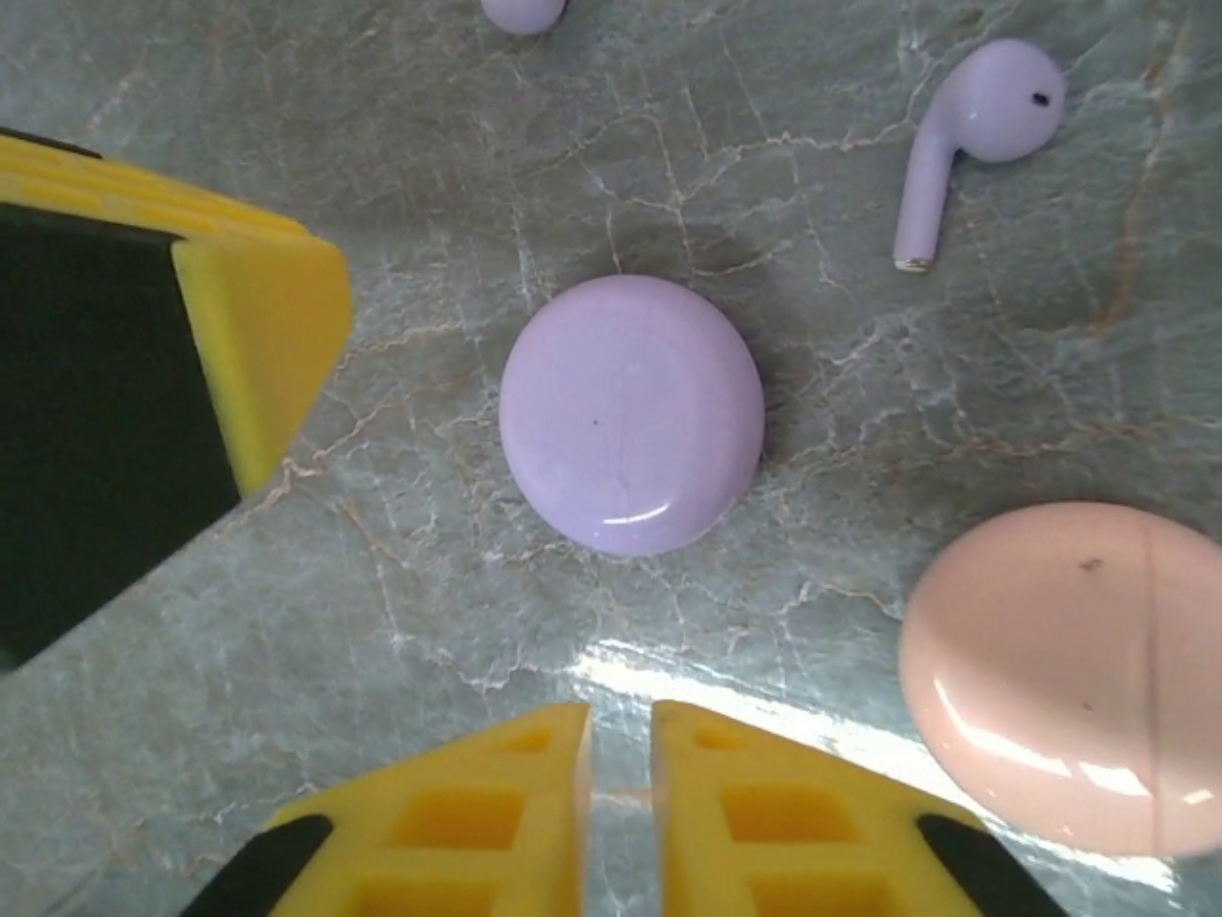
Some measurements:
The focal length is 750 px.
Quick one: is the lilac charging case under 20 millimeters wide? Reply YES or NO.
NO

Can you tell how far the lilac charging case is from the camera? No need to be exact. Tell me briefly.
Roughly 123 millimeters from the viewpoint.

How far away does the purple earbud @ (x=999, y=106) sit from the point where this was shot? No need to be exact. Tell me briefly.
Roughly 101 millimeters.

